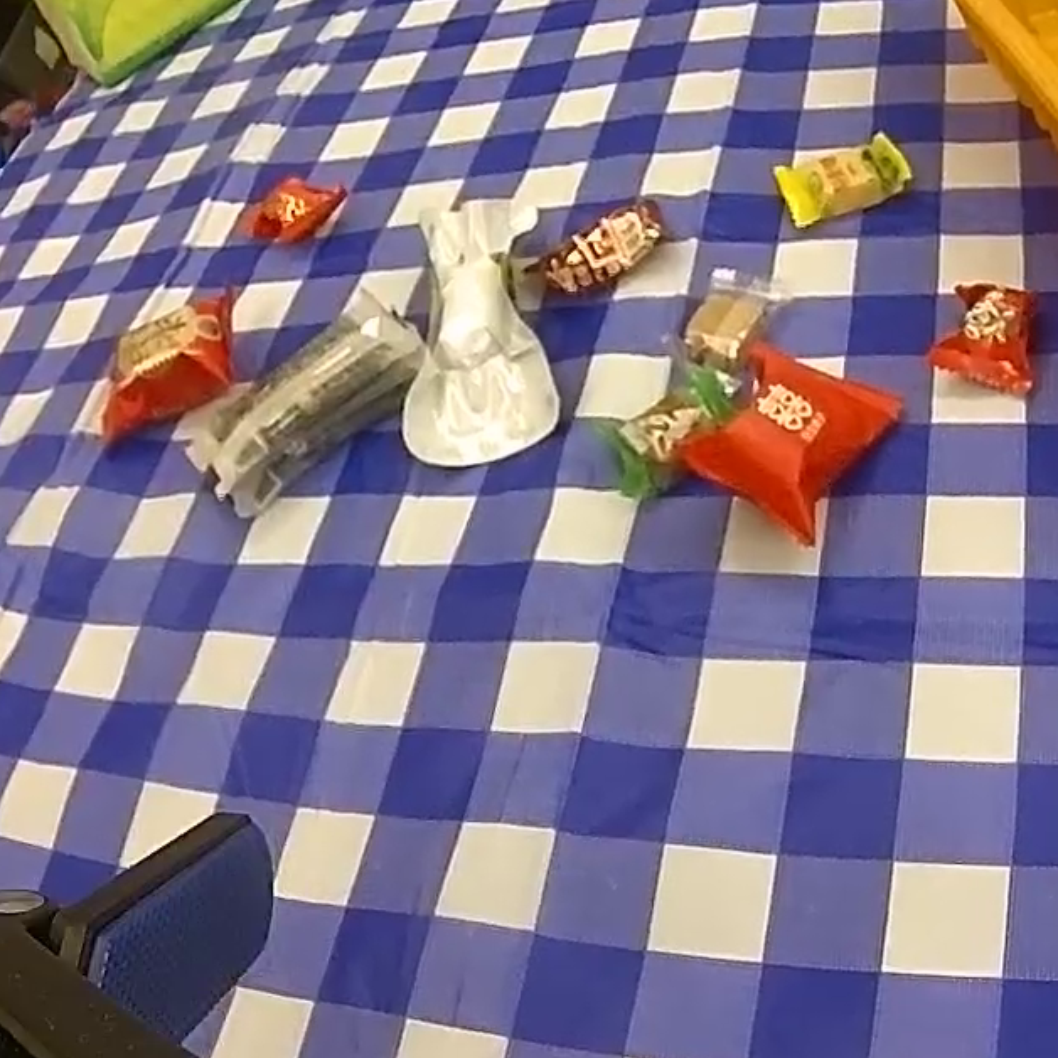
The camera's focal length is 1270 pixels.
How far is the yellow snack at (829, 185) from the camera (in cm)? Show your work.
True size ≈ 4.6 cm
Edge pixels: (786, 200), (906, 160)
Apparent size = sqrt((906 - 786)^2 + (200 - 160)^2) = 126 px
Depth = focal length * true size / apparent size = 1270 * 4.6 / 126 = 46.4 cm
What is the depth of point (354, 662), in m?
0.368
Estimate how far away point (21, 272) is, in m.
0.565
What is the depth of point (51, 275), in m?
0.553
